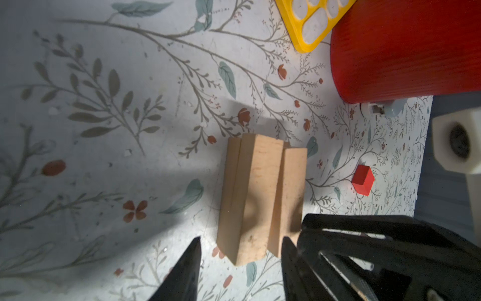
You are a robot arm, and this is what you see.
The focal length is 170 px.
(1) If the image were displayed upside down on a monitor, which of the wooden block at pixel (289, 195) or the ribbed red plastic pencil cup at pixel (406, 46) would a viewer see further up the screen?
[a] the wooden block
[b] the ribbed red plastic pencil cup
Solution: a
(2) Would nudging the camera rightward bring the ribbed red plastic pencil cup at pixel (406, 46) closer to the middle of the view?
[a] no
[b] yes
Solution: b
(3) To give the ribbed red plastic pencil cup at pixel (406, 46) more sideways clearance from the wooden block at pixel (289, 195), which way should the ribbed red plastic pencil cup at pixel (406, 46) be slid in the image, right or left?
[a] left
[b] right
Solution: b
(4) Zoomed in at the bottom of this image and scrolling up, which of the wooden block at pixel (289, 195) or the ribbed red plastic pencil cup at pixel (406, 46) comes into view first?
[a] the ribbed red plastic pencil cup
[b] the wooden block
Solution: b
